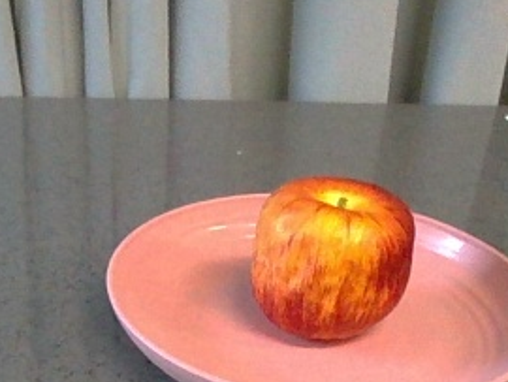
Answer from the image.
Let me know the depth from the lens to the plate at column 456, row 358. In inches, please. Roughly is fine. 13 in
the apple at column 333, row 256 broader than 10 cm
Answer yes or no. no
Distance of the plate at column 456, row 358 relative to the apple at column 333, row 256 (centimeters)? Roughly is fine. 8 cm
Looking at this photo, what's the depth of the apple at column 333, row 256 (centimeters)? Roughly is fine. 30 cm
